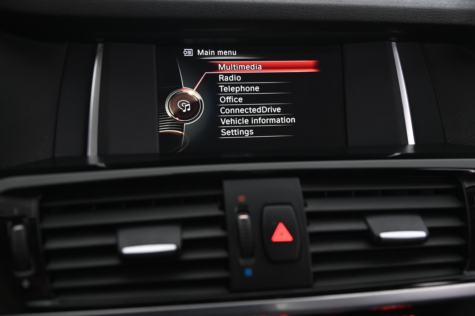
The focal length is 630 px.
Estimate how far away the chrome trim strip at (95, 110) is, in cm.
46.0
